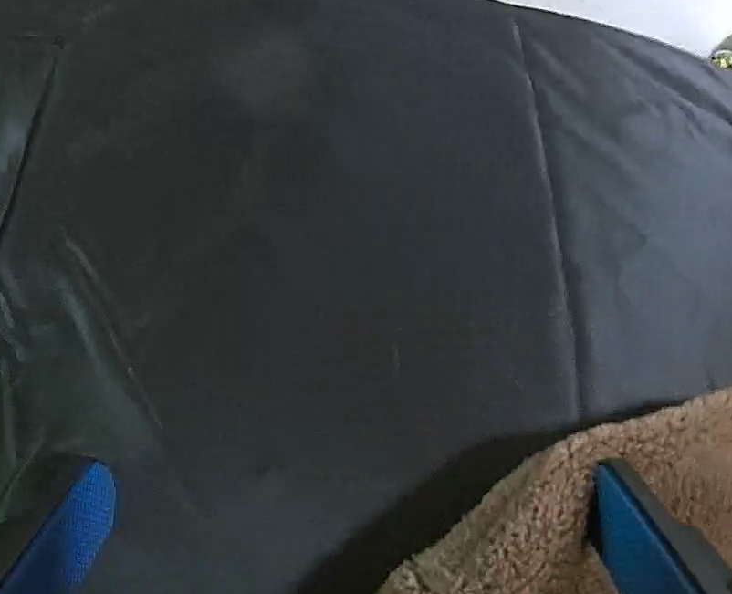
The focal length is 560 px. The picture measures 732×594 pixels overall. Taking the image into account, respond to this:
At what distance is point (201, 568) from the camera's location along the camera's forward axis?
0.336 feet

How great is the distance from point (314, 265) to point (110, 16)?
5.58 inches

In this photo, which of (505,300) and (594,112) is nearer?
(505,300)

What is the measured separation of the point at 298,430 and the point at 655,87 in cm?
21.8

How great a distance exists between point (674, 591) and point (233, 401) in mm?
97

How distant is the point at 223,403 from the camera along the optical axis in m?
0.121

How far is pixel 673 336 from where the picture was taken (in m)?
0.151

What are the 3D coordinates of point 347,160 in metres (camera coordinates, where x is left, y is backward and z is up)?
(0.005, -0.164, 0.041)

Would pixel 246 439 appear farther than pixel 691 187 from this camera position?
No

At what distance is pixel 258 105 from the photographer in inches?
6.69

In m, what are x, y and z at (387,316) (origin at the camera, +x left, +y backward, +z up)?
(-0.005, -0.139, -0.005)

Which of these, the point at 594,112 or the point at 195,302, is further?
the point at 594,112

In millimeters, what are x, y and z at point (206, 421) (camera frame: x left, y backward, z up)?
(35, -119, -28)

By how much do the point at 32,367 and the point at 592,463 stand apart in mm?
129

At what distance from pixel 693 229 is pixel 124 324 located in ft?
0.609

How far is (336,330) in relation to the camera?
13.5 cm

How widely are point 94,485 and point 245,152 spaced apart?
0.340 ft

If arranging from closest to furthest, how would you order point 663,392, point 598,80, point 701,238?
point 663,392, point 701,238, point 598,80

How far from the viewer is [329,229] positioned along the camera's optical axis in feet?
0.492

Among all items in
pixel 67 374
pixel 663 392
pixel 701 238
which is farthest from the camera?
pixel 701 238

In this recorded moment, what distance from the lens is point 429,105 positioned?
18.2 cm

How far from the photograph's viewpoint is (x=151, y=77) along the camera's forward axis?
171 millimetres

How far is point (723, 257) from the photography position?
0.172 meters
